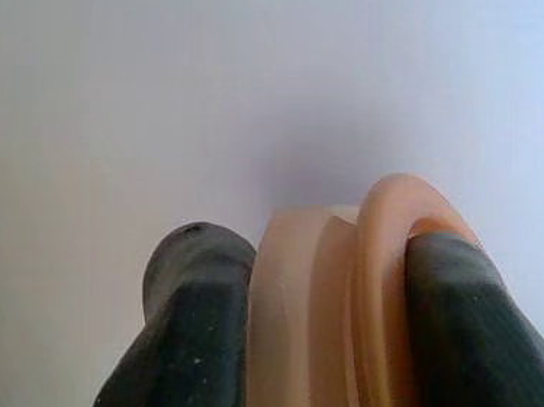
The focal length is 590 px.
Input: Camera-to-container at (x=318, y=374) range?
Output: 6.9 cm.
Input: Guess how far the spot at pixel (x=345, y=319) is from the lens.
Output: 7.4 cm.
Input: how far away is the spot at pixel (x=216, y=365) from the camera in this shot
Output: 6.0 cm.
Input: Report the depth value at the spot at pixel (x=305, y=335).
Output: 7.3 cm.
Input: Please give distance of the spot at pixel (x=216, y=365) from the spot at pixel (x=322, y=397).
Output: 1.5 cm.
